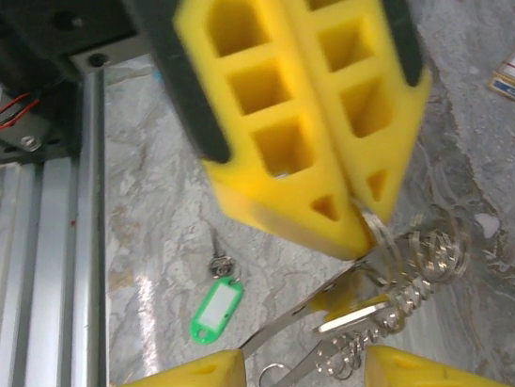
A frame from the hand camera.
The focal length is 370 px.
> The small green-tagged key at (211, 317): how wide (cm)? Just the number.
2.2
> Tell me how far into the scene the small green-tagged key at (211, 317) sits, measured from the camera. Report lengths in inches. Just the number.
9.8
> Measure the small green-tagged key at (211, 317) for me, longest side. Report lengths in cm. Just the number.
4.9
